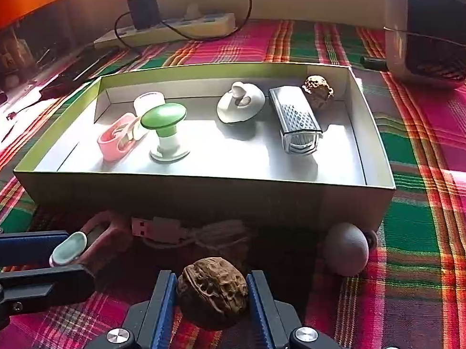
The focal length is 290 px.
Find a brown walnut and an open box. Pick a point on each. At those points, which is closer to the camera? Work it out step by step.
Brown walnut: pixel (213, 299), depth ≈ 10.5 cm
Open box: pixel (201, 190), depth ≈ 14.8 cm
Depths: 10.5 < 14.8
Closer: brown walnut
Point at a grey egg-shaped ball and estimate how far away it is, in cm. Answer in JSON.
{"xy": [346, 249], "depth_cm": 12.1}
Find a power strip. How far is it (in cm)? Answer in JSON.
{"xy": [172, 28], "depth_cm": 41.0}
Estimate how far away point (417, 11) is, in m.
0.186
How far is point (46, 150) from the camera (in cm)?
21.1
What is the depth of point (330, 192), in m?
0.130
